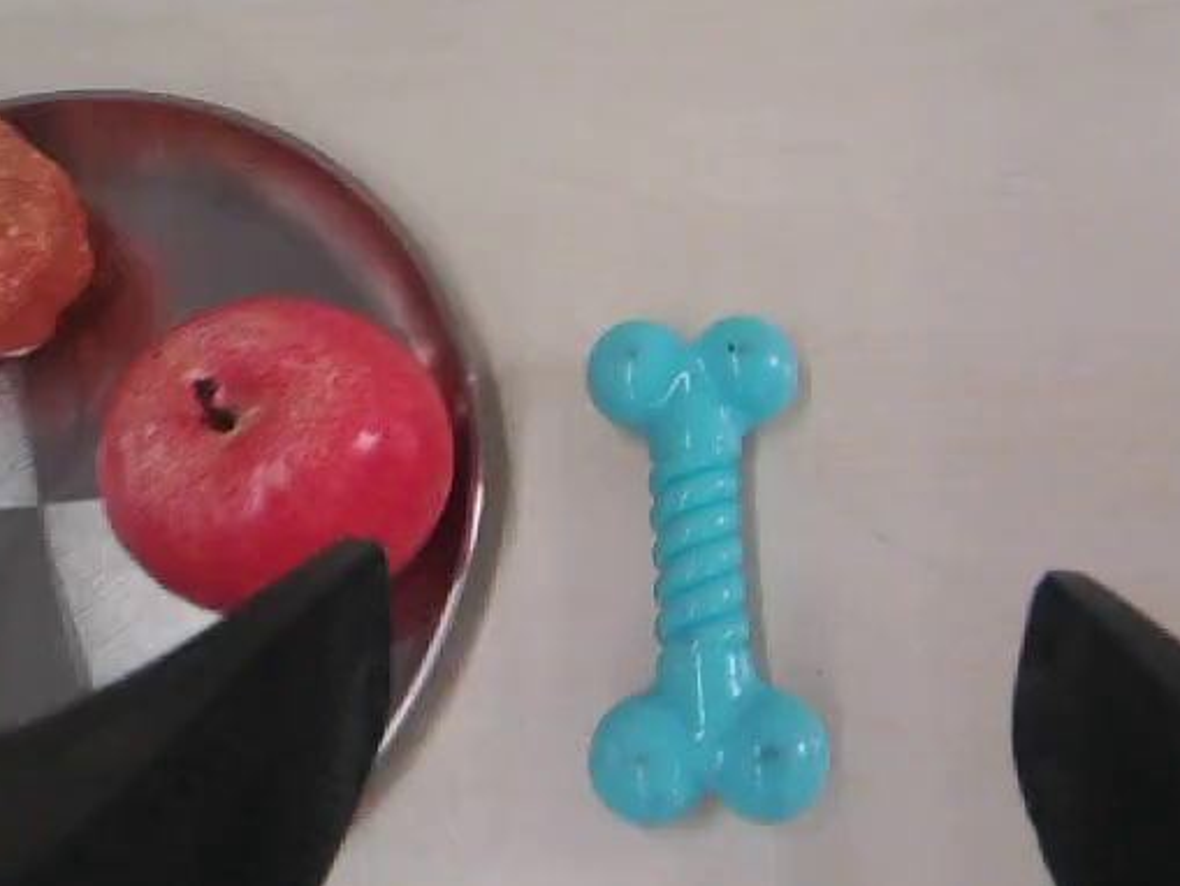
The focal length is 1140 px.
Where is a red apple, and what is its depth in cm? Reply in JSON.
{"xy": [272, 451], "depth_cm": 26.7}
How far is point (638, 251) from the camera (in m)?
0.365
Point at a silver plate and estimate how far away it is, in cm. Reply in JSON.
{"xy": [249, 168], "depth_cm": 36.4}
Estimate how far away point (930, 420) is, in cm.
33.8
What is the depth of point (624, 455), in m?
0.339
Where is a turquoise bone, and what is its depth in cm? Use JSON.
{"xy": [703, 569], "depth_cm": 30.0}
